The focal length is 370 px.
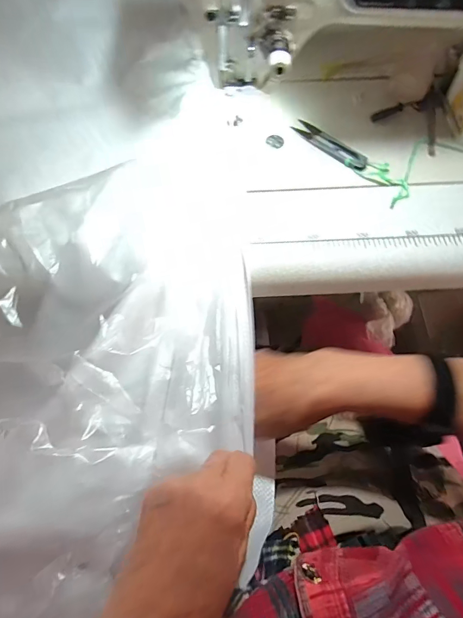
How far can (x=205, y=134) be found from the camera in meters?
0.39

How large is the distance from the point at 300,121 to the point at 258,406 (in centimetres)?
32.7

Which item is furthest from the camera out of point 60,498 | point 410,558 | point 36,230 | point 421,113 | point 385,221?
point 421,113

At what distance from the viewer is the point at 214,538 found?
211 mm

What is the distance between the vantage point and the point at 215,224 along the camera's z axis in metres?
0.36

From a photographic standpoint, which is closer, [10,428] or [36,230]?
[10,428]

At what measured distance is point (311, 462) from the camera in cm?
39.0

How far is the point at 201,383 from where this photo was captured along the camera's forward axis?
292mm

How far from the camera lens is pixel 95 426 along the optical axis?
262 mm

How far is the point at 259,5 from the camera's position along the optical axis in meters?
0.28

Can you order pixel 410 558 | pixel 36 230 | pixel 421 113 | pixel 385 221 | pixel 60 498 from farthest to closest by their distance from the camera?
pixel 421 113
pixel 385 221
pixel 36 230
pixel 60 498
pixel 410 558

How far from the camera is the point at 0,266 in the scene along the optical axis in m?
0.34

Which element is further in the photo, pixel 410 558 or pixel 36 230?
pixel 36 230

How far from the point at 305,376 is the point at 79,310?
0.665ft

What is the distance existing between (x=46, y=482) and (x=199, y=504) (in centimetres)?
11.3

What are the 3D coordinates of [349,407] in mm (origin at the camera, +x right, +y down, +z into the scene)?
(90, 75, 282)

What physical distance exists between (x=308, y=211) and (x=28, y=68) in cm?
31.4

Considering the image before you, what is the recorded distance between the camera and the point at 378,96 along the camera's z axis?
43.7 centimetres

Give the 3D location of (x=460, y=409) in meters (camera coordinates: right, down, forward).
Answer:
(0.165, 0.072, 0.266)

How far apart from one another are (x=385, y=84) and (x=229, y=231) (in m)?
0.27

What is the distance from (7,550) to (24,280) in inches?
8.32

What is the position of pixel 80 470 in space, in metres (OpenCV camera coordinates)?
(-0.107, 0.114, 0.263)

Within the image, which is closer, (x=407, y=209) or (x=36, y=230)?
(x=36, y=230)
